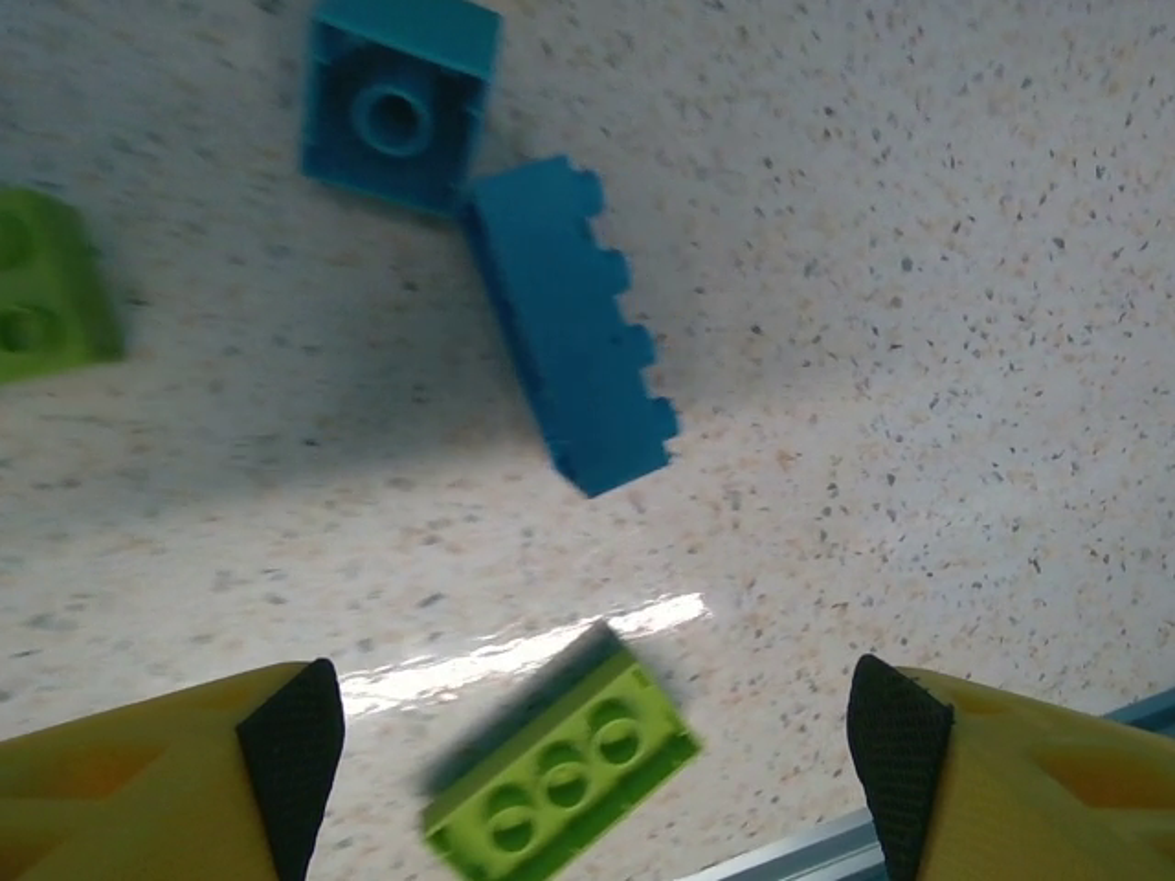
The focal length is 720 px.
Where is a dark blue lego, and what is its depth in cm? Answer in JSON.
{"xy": [553, 285], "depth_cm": 13.4}
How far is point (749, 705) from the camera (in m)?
0.193
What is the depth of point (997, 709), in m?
0.074
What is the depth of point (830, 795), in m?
0.205
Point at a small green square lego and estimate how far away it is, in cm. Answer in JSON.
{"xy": [59, 325], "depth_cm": 12.4}
